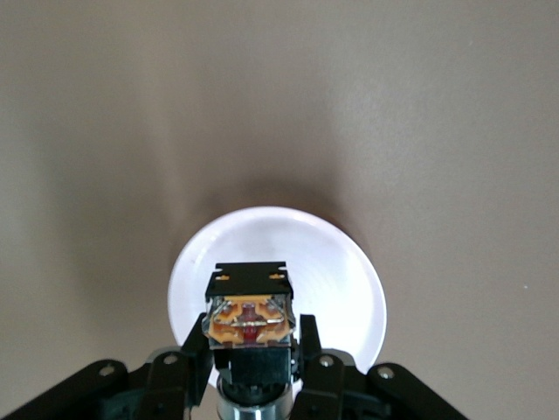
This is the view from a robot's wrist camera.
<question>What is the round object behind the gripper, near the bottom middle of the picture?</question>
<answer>A white plate</answer>
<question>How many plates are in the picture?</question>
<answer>One</answer>
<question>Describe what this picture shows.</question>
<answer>A black gripper holds a small black part with a clear and orange section above a round white plate on a plain greyish-beige surface.</answer>
<question>Please report the distance between the lens and the orange switch @ [248, 320]. Tell me briefly.</question>
<answer>That's 13.1cm.</answer>
<question>How far into the scene is point [301, 293], counting from the camera? Tell me briefly.</question>
<answer>Roughly 29.3cm.</answer>
